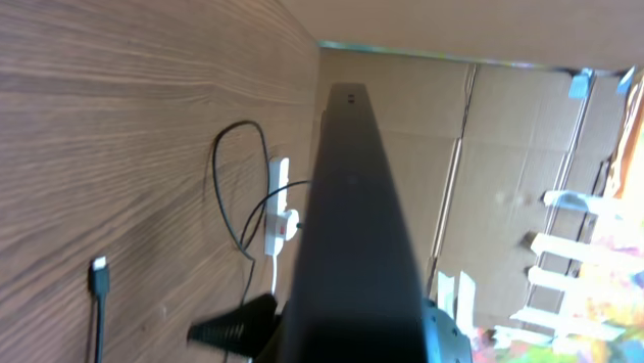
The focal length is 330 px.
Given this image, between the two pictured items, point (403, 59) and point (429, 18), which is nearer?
point (429, 18)

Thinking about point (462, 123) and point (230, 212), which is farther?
point (462, 123)

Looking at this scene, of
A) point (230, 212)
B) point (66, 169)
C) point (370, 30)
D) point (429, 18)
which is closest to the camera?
point (66, 169)

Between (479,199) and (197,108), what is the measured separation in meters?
0.87

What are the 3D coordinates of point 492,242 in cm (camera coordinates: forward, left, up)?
(100.0, -51.9, -18.6)

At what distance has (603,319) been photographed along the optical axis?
99.7 centimetres

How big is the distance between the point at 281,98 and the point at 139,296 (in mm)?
446

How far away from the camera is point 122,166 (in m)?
0.26

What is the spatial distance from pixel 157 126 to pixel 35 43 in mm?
117

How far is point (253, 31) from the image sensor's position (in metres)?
0.47

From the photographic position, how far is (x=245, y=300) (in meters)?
0.60

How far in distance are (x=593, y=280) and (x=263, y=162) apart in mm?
1046

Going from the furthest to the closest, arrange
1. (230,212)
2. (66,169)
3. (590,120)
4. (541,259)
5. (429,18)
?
(541,259) > (590,120) > (429,18) > (230,212) > (66,169)

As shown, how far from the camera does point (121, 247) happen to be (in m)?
0.27

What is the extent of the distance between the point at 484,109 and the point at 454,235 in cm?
38.1

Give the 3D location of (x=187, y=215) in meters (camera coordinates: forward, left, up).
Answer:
(0.367, 0.149, -0.037)

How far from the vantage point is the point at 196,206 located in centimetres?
38.4

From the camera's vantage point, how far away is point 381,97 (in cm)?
96.6

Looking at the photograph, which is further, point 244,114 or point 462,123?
point 462,123

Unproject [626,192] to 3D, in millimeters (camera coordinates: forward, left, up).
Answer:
(908, -848, -31)

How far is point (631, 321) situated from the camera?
3.238 ft

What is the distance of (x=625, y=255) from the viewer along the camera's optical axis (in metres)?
0.95

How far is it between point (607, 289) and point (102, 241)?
1284 mm
